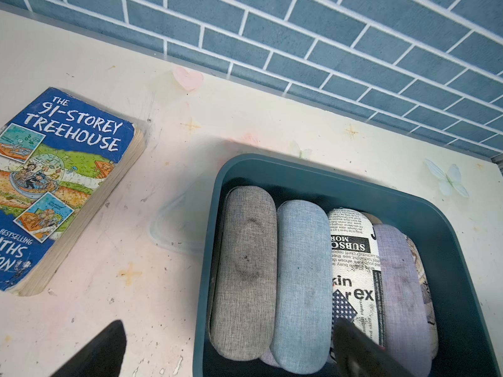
<question>What side-to-side motion aligns the claw with the dark teal plastic tub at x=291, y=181? A rough figure will do. Tell me briefly.</question>
<answer>8 cm right, approximately.</answer>
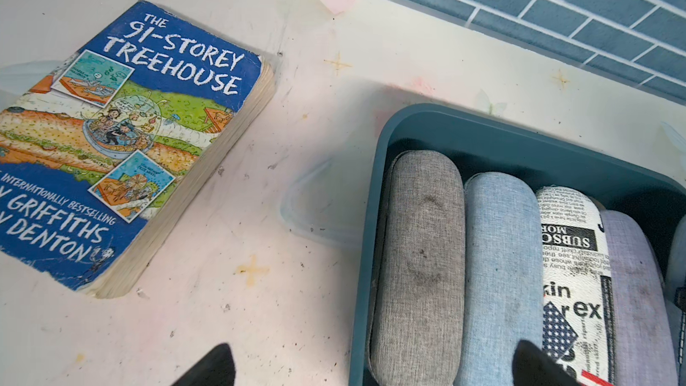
<question>What side-to-side motion aligns the claw with the dark teal plastic tub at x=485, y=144? A rough figure will do. Tell me briefly.</question>
<answer>10 cm right, approximately.</answer>
